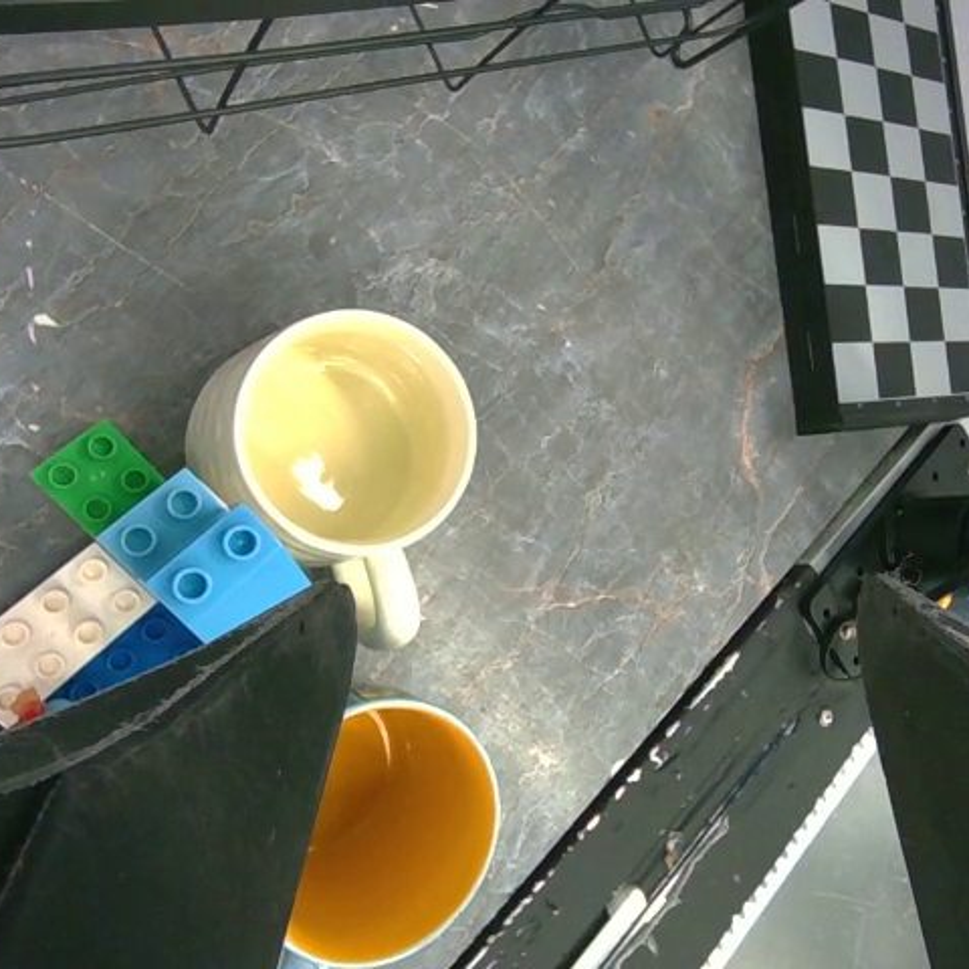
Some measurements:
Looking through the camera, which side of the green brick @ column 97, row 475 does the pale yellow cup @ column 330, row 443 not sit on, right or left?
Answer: left
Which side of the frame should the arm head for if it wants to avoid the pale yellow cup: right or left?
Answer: right
